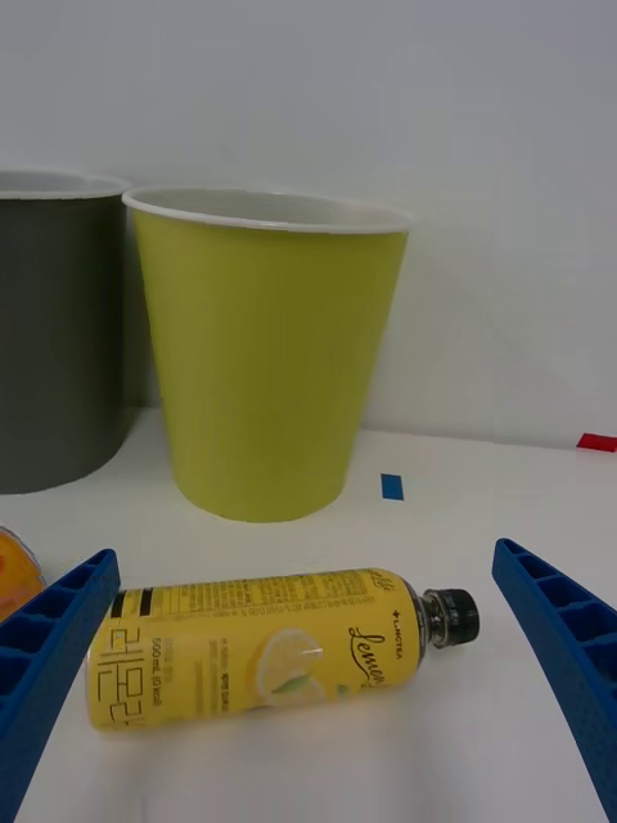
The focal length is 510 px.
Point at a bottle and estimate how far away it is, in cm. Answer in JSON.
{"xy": [147, 659], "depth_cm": 22.8}
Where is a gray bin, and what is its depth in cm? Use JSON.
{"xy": [61, 255], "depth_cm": 33.4}
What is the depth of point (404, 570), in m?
0.373
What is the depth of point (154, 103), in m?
0.410
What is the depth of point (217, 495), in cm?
39.8
